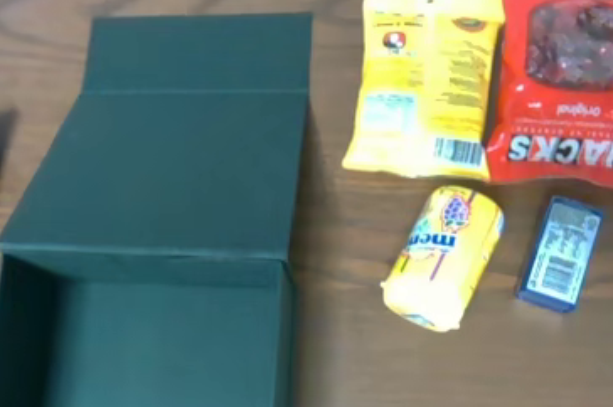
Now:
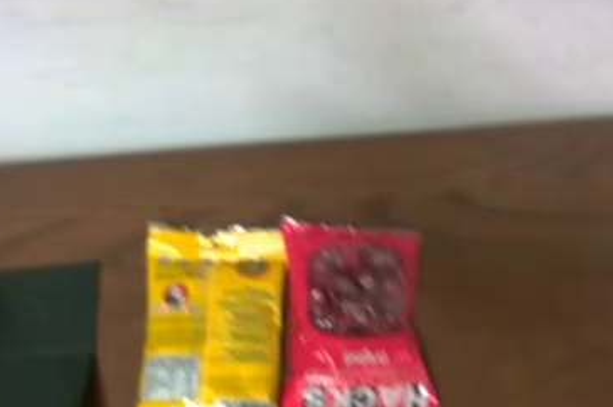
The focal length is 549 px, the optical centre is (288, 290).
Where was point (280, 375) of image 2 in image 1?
[486, 125]
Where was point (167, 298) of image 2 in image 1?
[385, 43]
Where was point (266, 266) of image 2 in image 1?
[483, 22]
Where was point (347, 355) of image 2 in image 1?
[560, 106]
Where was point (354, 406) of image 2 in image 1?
[556, 156]
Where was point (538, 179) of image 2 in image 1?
out of view
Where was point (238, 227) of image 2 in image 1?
out of view
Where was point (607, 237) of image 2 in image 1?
out of view
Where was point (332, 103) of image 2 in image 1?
out of view
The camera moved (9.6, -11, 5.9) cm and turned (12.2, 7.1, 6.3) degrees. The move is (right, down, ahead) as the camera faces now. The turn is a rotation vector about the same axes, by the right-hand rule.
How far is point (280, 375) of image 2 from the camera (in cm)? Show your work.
In image 1: (486, 125)
Lens distortion: small
Corrected for the turn = (486, 125) rotated by (-12.2, -7.1, -6.3) degrees = (394, 234)
Parallax in y = 234 - 375 = -141 px
Pixels from centre = 234 - 290 = -56 px
Depth = (focal length * move down - pixels from centre * move ahead) / parallax = (549 * (-11) - (-56) * 5.9) / (-141) = (-6039 - (-330.4)) / (-141) = -5708.6 / (-141) = 40.5 cm
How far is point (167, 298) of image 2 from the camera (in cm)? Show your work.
In image 1: (385, 43)
Lens distortion: small
Corrected for the turn = (385, 43) rotated by (-12.2, -7.1, -6.3) degrees = (292, 170)
Parallax in y = 170 - 298 = -128 px
Pixels from centre = 170 - 290 = -120 px
Depth = (focal length * move down - pixels from centre * move ahead) / parallax = (549 * (-11) - (-120) * 5.9) / (-128) = (-6039 - (-708)) / (-128) = -5331 / (-128) = 41.6 cm
